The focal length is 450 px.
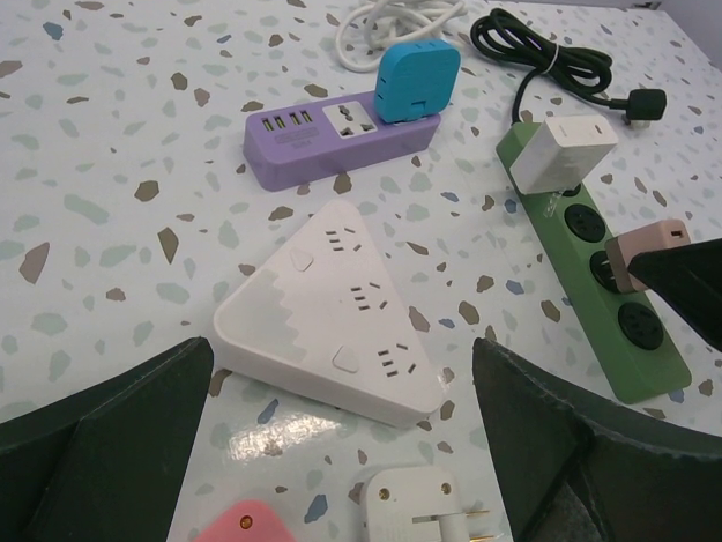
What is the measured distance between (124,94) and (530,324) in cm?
35.2

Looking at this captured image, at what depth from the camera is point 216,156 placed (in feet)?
1.097

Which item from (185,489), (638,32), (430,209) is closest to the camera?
(185,489)

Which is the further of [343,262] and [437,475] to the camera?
[343,262]

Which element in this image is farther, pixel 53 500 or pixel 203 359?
pixel 203 359

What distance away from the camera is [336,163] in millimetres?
341

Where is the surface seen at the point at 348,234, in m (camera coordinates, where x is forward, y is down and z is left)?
(0.291, -0.024, 0.008)

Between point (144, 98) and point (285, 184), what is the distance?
0.131 metres

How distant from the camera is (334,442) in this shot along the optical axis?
25.8 cm

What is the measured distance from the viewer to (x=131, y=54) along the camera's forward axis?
0.362 metres

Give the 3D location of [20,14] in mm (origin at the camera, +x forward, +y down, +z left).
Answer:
(354, -201, 267)

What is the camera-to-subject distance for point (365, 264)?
0.284 meters

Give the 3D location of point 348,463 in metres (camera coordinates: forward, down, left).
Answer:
(0.254, 0.109, 0.007)

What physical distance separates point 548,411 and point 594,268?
0.923ft

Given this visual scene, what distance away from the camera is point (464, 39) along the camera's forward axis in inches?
19.48

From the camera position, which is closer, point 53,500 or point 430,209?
point 53,500

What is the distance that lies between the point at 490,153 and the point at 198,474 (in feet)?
1.141

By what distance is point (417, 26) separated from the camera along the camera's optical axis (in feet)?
1.409

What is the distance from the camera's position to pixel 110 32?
1.208ft

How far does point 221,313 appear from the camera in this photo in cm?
22.6

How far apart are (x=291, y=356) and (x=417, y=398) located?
0.074 m

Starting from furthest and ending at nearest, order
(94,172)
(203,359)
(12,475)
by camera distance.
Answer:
(94,172) > (203,359) > (12,475)

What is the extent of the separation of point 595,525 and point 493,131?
0.411 meters
